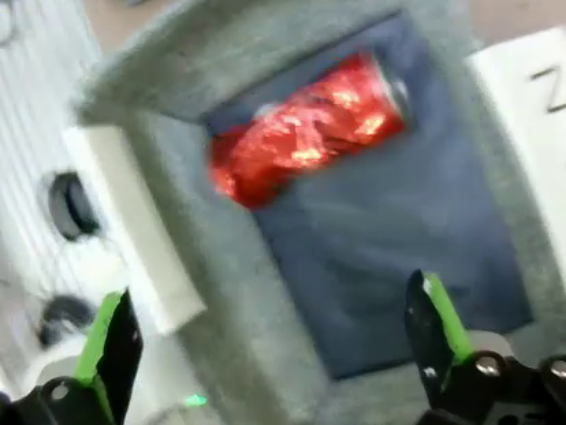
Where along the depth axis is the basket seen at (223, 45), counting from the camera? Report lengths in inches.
The depth is 11.7 in.
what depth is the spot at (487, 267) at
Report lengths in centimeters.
Roughly 29.7 cm from the viewpoint.
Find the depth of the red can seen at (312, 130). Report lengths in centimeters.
It's 27.7 cm away.
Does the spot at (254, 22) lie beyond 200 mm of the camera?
yes
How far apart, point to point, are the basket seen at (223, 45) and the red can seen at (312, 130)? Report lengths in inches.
Roughly 3.2 in in a straight line.
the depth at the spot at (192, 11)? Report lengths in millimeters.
Its depth is about 241 mm.
